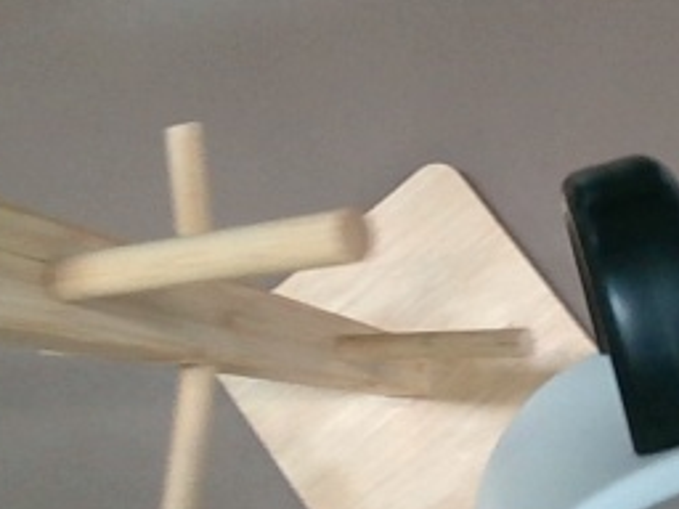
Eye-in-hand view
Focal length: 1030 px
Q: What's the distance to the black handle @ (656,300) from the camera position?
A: Depth: 12.1 centimeters.
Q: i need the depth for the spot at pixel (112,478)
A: The spot at pixel (112,478) sits about 55.4 centimeters away.
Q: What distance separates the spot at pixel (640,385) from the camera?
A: 12.1 centimeters.
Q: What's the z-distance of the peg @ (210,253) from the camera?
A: It's roughly 19.7 centimeters from the lens.
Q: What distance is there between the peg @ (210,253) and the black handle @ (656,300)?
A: About 9.8 centimeters.
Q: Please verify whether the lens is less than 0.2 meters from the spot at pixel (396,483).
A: no
